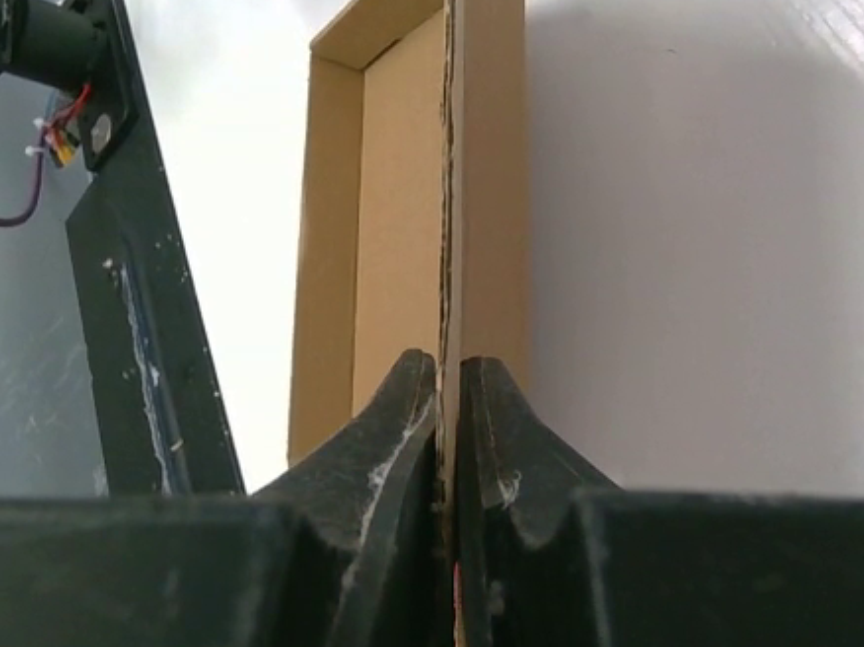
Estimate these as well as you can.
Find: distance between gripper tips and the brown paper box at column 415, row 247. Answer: roughly 0.186 meters
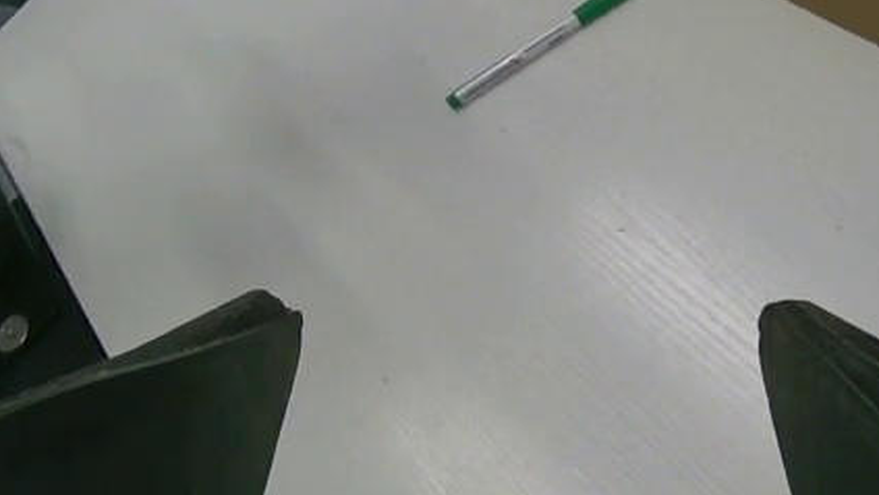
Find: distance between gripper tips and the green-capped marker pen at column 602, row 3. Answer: roughly 0.401 meters
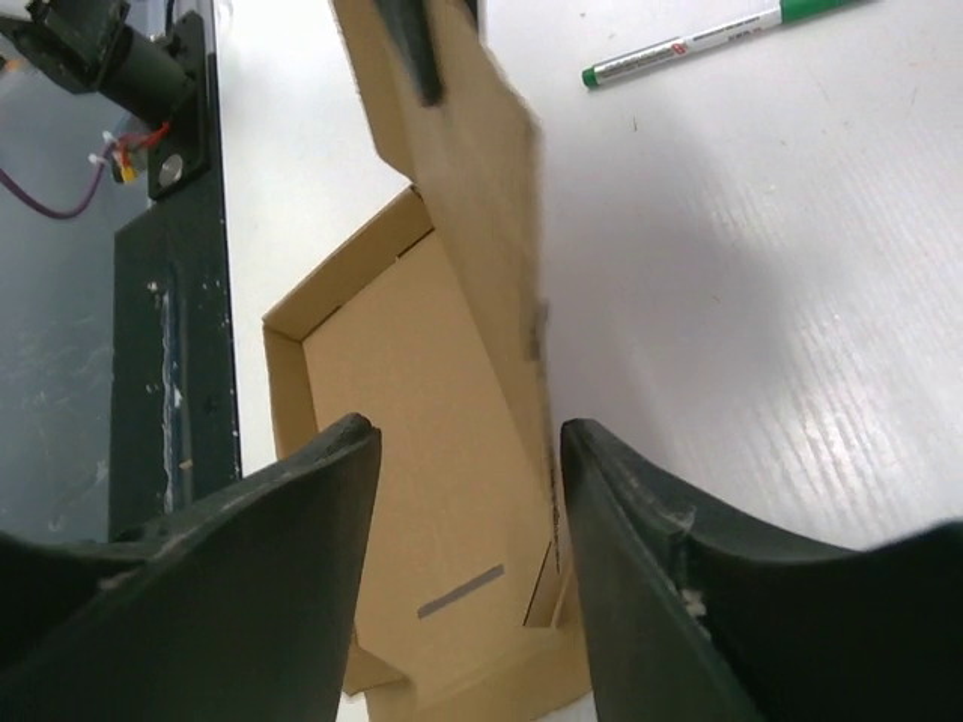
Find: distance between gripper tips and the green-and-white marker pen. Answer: roughly 0.264 meters
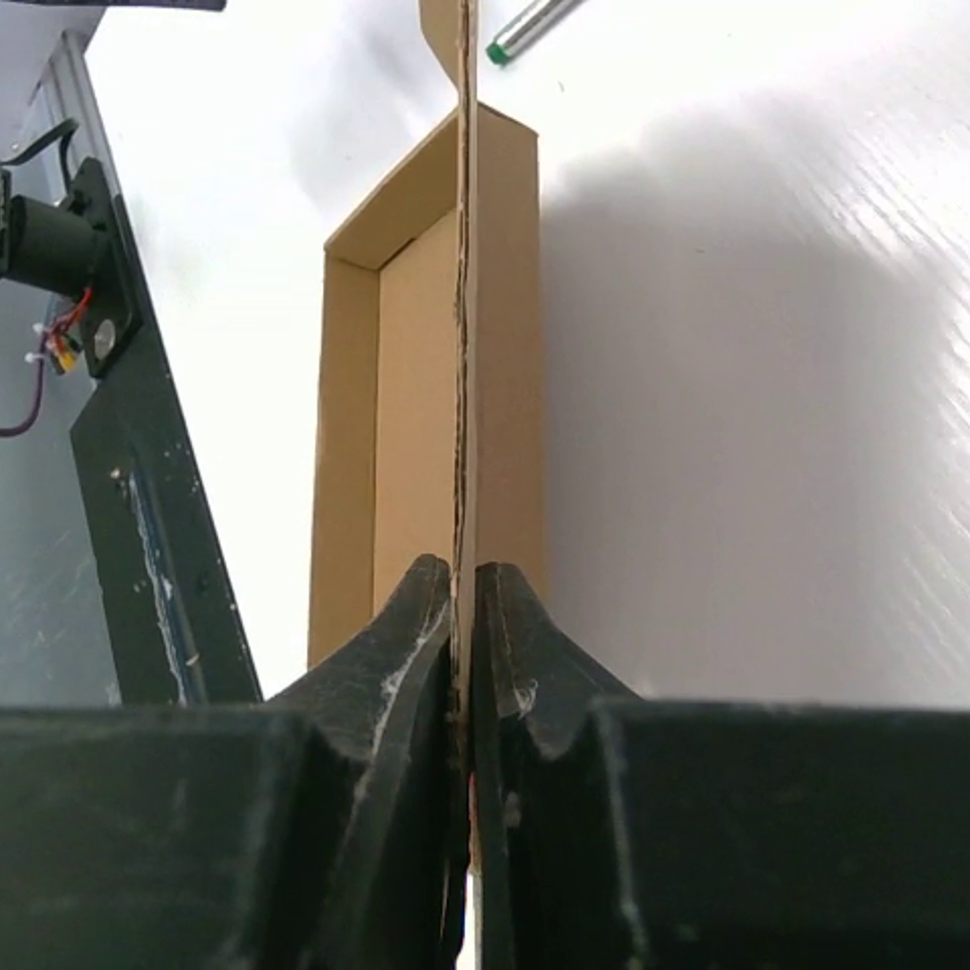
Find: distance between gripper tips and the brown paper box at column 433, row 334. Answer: roughly 0.205 meters
